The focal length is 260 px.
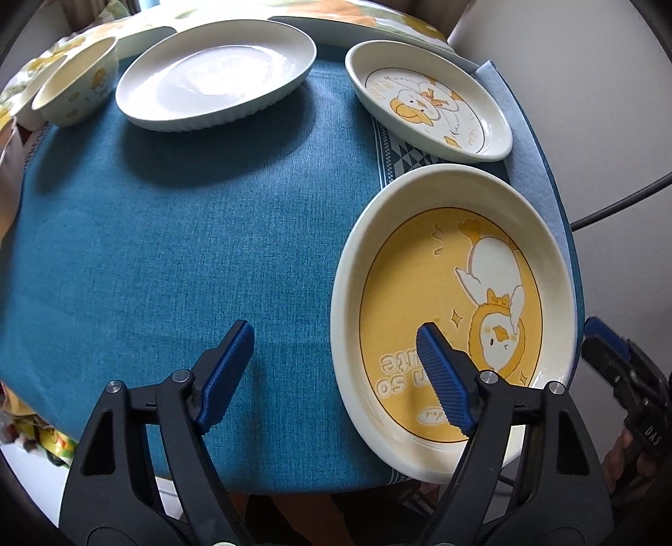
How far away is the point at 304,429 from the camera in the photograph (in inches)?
4.51

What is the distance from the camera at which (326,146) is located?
0.170 m

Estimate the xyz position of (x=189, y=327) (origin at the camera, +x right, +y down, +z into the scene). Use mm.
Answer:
(-77, 35, 117)

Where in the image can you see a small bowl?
(75, 93)

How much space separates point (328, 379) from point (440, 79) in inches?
11.98

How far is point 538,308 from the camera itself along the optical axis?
14.9 cm

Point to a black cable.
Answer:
(622, 202)

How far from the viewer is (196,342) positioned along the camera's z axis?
0.379ft

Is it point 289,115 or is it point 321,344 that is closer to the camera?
point 321,344

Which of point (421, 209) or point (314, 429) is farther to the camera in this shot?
point (421, 209)

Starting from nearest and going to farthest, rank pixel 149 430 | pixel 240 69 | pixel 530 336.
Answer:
1. pixel 149 430
2. pixel 530 336
3. pixel 240 69

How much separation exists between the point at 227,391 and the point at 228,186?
120 mm

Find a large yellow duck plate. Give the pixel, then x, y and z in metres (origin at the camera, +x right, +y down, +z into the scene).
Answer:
(454,302), at (0.071, 0.025, 0.142)

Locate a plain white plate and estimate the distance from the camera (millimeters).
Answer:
(213, 80), 173 millimeters

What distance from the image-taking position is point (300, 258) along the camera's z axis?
14.3 cm

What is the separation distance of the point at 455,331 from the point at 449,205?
82mm

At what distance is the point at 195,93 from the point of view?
0.165 m

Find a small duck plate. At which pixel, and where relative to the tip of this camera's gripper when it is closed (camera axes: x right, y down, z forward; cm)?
(429, 100), offset (9.1, -19.1, 7.4)

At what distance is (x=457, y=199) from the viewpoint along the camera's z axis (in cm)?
15.7

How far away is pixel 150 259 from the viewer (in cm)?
12.4

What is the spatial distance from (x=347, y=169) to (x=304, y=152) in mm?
32

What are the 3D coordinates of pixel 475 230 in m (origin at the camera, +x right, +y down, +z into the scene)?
(0.097, -0.021, 0.160)

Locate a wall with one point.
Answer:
[588,105]
